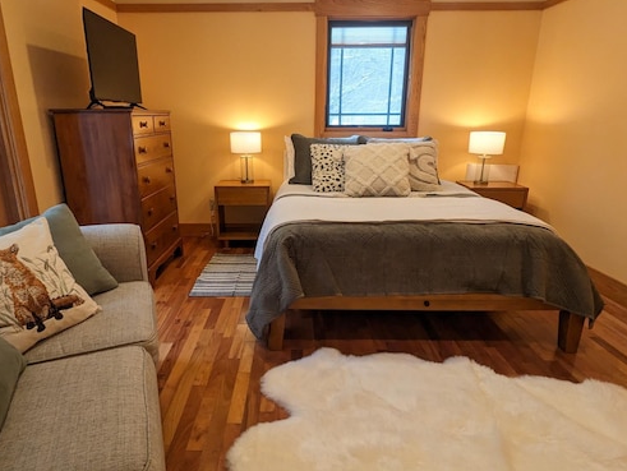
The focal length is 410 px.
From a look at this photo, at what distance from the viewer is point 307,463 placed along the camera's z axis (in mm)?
1436

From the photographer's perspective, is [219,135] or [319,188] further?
[219,135]

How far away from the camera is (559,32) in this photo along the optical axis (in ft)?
12.0

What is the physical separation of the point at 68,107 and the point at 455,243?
2742mm

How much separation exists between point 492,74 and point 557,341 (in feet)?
8.75

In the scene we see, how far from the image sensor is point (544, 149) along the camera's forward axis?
3.81 meters

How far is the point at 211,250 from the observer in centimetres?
385

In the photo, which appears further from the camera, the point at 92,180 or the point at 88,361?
the point at 92,180

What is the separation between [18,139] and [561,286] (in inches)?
120

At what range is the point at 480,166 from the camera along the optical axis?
408cm

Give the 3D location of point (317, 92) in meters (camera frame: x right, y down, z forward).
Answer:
(0.02, -1.35, 3.96)

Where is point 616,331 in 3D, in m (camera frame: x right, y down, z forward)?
(1.75, 0.56, 2.54)

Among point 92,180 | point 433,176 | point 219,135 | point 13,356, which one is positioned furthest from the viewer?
point 219,135

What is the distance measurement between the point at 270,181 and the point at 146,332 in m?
2.86

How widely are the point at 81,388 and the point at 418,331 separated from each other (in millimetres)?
1872

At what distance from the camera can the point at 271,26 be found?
379cm

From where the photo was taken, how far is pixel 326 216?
231 centimetres

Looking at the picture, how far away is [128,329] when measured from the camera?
4.60 feet

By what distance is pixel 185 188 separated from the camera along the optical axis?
4.12 metres

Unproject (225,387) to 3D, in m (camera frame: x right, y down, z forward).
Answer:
(-0.42, 0.71, 1.88)

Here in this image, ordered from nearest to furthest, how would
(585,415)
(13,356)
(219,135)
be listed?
(13,356), (585,415), (219,135)

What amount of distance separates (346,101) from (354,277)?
2.52 m

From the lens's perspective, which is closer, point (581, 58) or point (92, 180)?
point (92, 180)
